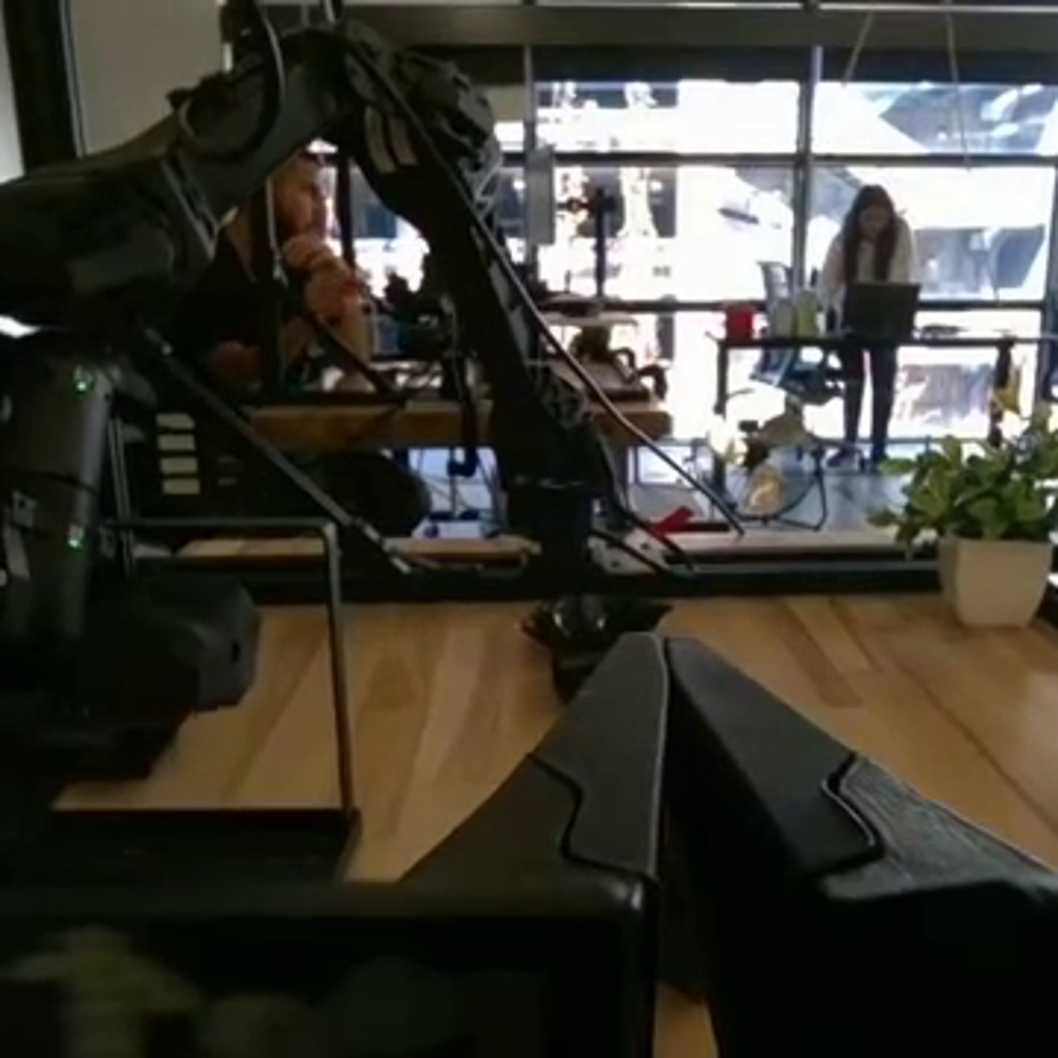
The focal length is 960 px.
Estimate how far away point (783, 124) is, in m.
4.315
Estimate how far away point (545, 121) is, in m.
4.331
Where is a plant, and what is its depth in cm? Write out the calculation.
Location: (1015, 489)
Edge pixels: (1002, 446), (1005, 540)
Apparent span = sqrt((1005 - 1002)^2 + (540 - 446)^2) = 94 px
Physical span: about 6.7 cm
Depth = focal length * physical span / apparent span = 960 * 6.7 / 94 = 68.4 cm
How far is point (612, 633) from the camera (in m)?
0.665
